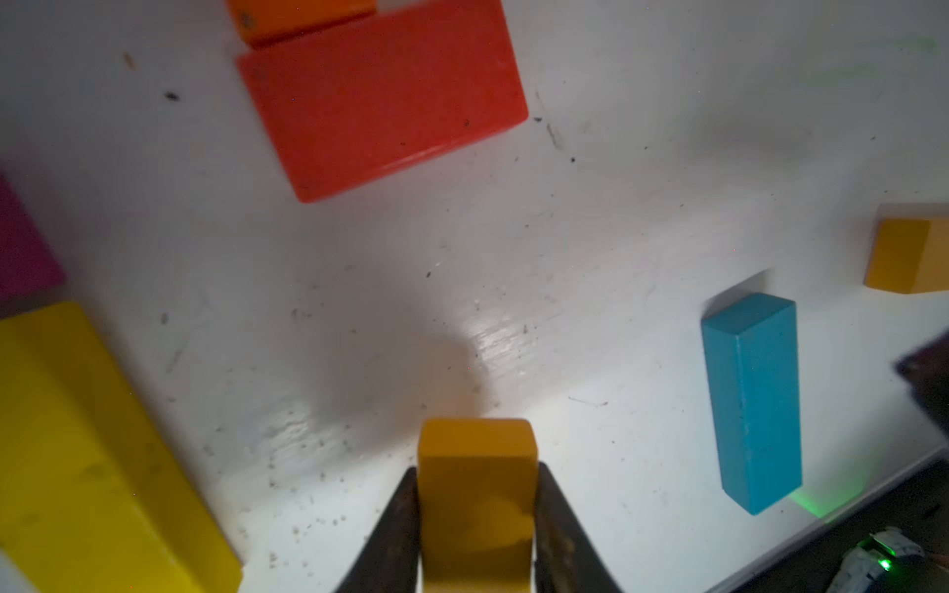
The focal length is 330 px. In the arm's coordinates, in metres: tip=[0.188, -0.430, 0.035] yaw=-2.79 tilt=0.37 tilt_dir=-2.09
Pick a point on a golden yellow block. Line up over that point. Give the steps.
Golden yellow block: at (476, 453)
Going straight down, the gripper lands at: (473, 479)
Error right in the picture: about -0.003 m
Error up in the picture: about 0.018 m
Picture right, in the arm's axes = (cos(yaw), sin(yaw)) = (cos(-2.79), sin(-2.79)) = (-0.939, -0.344)
Picture up, in the arm's axes = (-sin(yaw), cos(yaw)) = (0.344, -0.939)
Move = error right * picture right + error up * picture up = -0.003 * (-0.939, -0.344) + 0.018 * (0.344, -0.939) = (0.009, -0.016) m
New position = tip + move = (0.188, -0.430) + (0.009, -0.016) = (0.197, -0.446) m
Distance to move = sqrt(0.009^2 + (-0.016)^2) = 0.018 m
Lined up to begin with (within 0.02 m)? 0.018 < 0.02, so yes
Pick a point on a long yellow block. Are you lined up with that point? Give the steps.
Long yellow block: at (107, 524)
Going straight down, the gripper lands at: (473, 479)
Error right in the picture: about -0.088 m
Error up in the picture: about 0.004 m
Picture right, in the arm's axes = (cos(yaw), sin(yaw)) = (cos(-2.79), sin(-2.79)) = (-0.939, -0.344)
Picture up, in the arm's axes = (-sin(yaw), cos(yaw)) = (0.344, -0.939)
Move = error right * picture right + error up * picture up = -0.088 * (-0.939, -0.344) + 0.004 * (0.344, -0.939) = (0.084, 0.027) m
New position = tip + move = (0.188, -0.430) + (0.084, 0.027) = (0.272, -0.403) m
Distance to move = sqrt(0.084^2 + 0.027^2) = 0.088 m
Lined up (within 0.02 m)? 0.088 >= 0.02, so no
